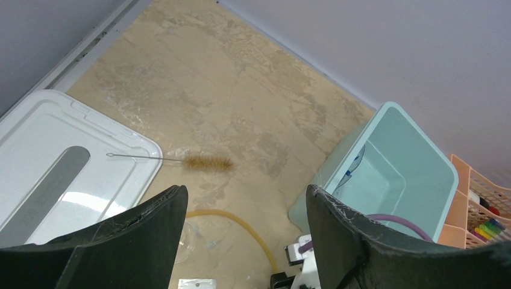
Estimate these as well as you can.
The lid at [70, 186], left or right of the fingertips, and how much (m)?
left by 0.264 meters
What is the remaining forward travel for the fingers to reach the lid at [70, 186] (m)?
0.124 meters
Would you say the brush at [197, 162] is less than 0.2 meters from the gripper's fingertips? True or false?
false
